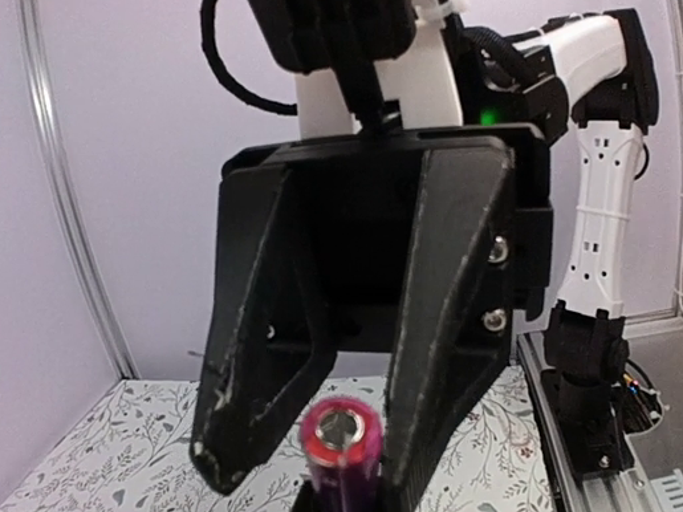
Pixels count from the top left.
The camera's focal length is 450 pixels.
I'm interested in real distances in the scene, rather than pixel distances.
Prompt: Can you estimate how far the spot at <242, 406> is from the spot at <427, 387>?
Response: Measured in 3D, the distance from the spot at <427, 387> to the spot at <242, 406> is 3.8 cm.

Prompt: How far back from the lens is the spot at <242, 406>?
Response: As far as I can tell, the spot at <242, 406> is 8.7 cm from the camera.

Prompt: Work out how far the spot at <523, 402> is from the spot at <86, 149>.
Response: The 3D distance between the spot at <523, 402> and the spot at <86, 149> comes to 79.4 cm.

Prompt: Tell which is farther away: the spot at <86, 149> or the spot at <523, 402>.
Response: Measured from the camera, the farther of the spot at <86, 149> and the spot at <523, 402> is the spot at <86, 149>.

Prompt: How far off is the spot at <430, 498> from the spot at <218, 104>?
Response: The actual distance between the spot at <218, 104> and the spot at <430, 498> is close to 59.1 cm.

